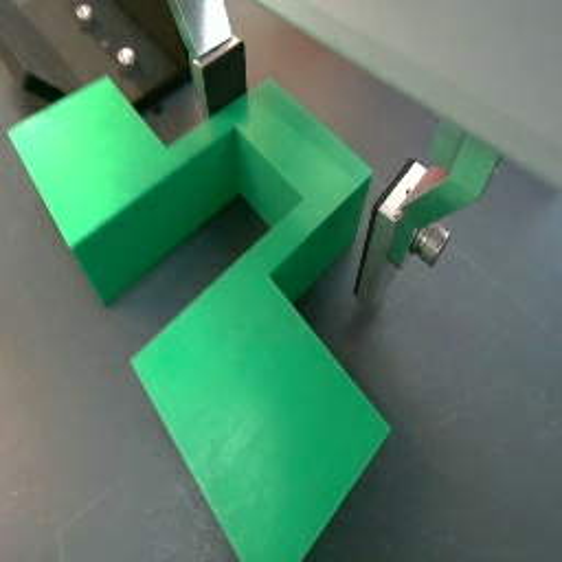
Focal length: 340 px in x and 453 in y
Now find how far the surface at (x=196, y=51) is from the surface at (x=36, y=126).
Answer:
7.0 centimetres
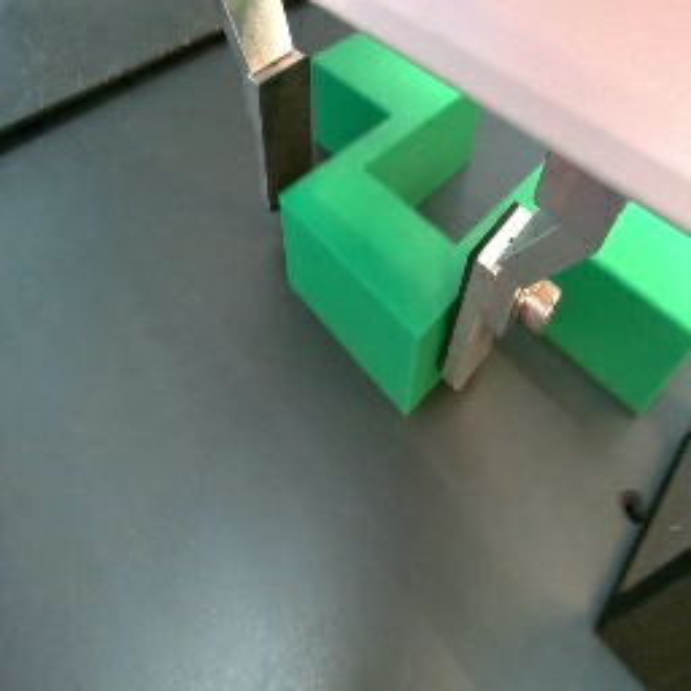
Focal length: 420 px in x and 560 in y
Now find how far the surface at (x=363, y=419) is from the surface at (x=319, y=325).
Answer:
3.2 centimetres
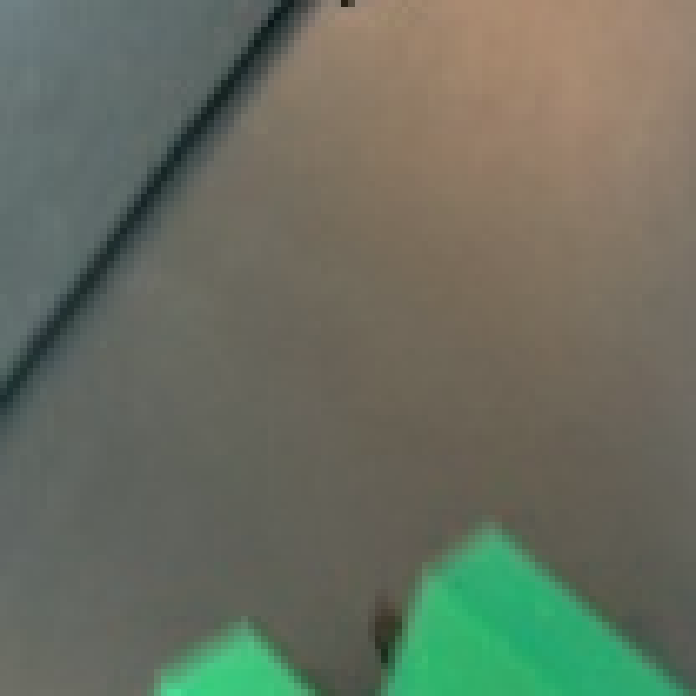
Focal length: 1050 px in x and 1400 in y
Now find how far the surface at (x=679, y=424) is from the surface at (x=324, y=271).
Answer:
11.8 centimetres
